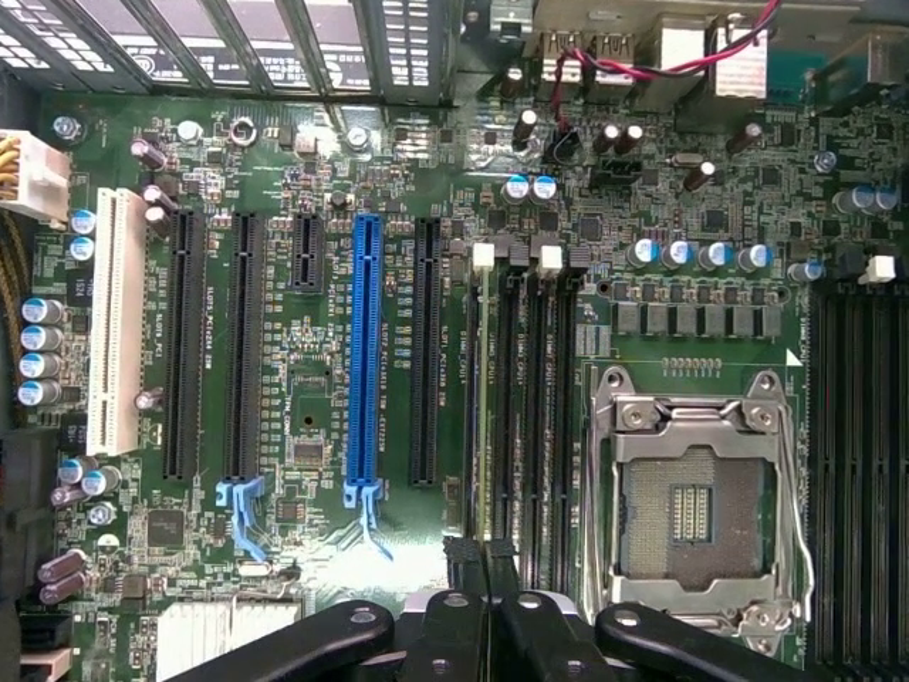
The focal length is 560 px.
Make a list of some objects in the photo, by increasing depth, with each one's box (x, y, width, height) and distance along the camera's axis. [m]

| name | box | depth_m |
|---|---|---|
| cylindrical capacitor | [40, 573, 47, 32] | 0.177 |
| white expansion slot | [87, 189, 59, 267] | 0.178 |
| cylindrical capacitor | [18, 352, 44, 27] | 0.181 |
| cylindrical capacitor | [20, 325, 44, 26] | 0.181 |
| cylindrical capacitor | [21, 297, 43, 28] | 0.181 |
| cylindrical capacitor | [58, 456, 40, 30] | 0.181 |
| cylindrical capacitor | [81, 465, 41, 31] | 0.182 |
| cylindrical capacitor | [37, 548, 50, 36] | 0.184 |
| black expansion slot | [223, 213, 43, 267] | 0.185 |
| black RAM slot | [163, 210, 43, 270] | 0.186 |
| cylindrical capacitor | [129, 138, 37, 32] | 0.186 |
| cylindrical capacitor | [501, 175, 30, 30] | 0.190 |
| cylindrical capacitor | [726, 122, 37, 33] | 0.192 |
| black RAM slot | [410, 219, 32, 267] | 0.192 |
| cylindrical capacitor | [626, 239, 33, 30] | 0.193 |
| cylindrical capacitor | [660, 240, 32, 30] | 0.193 |
| cylindrical capacitor | [683, 161, 33, 31] | 0.193 |
| cylindrical capacitor | [697, 242, 34, 28] | 0.194 |
| cylindrical capacitor | [737, 244, 36, 29] | 0.194 |
| black RAM slot | [807, 284, 102, 395] | 0.200 |

